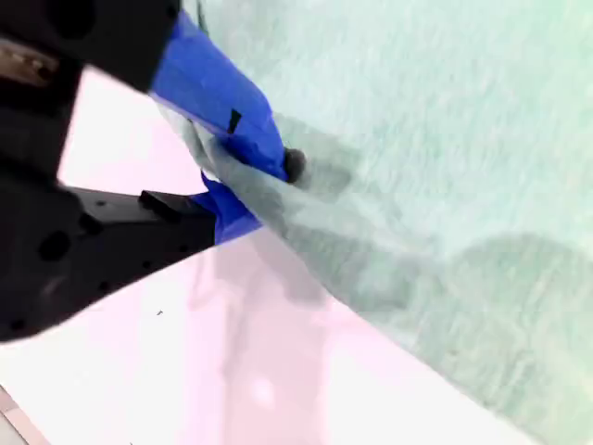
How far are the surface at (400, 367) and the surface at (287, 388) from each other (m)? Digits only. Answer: 0.047
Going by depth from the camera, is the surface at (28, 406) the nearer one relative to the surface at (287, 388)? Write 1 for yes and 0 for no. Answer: 0
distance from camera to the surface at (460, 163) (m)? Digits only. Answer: 0.111
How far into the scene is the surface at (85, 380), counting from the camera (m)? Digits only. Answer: 0.211
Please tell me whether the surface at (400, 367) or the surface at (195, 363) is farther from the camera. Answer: surface at (195, 363)
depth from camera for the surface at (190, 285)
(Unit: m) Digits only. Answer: 0.165
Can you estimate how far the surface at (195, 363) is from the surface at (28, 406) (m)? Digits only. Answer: 0.168
